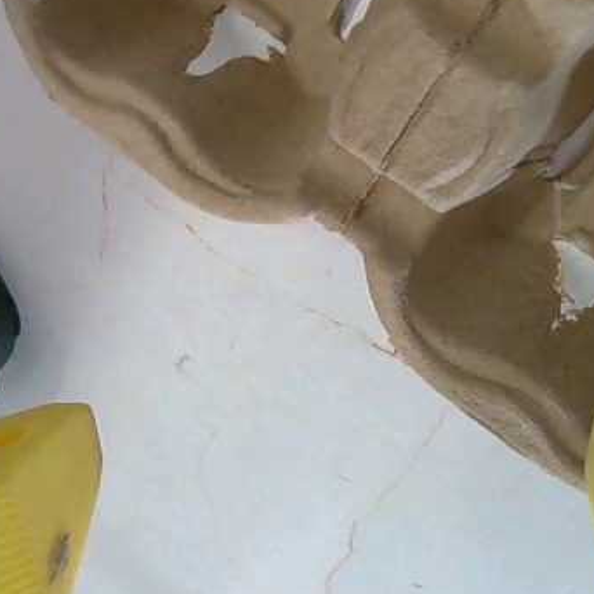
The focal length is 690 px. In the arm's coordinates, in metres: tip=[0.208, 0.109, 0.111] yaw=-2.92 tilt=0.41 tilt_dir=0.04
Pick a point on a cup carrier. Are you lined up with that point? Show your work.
Cup carrier: pixel (442, 127)
Going straight down, the gripper lands at: (478, 216)
Offset right in the picture ~ -0.004 m
Offset up in the picture ~ 0.029 m
Picture right, in the arm's axes = (cos(yaw), sin(yaw)) = (cos(-2.92), sin(-2.92)) = (-0.976, -0.220)
Picture up, in the arm's axes = (-sin(yaw), cos(yaw)) = (0.220, -0.976)
Move = offset right * picture right + offset up * picture up = -0.004 * (-0.976, -0.220) + 0.029 * (0.220, -0.976) = (0.010, -0.027) m
Target = tip + move = (0.208, 0.109) + (0.010, -0.027) = (0.218, 0.082) m
Distance to move = sqrt(0.010**2 + (-0.027)**2) = 0.029 m
Lined up (within 0.02 m)? 0.029 >= 0.02, so no
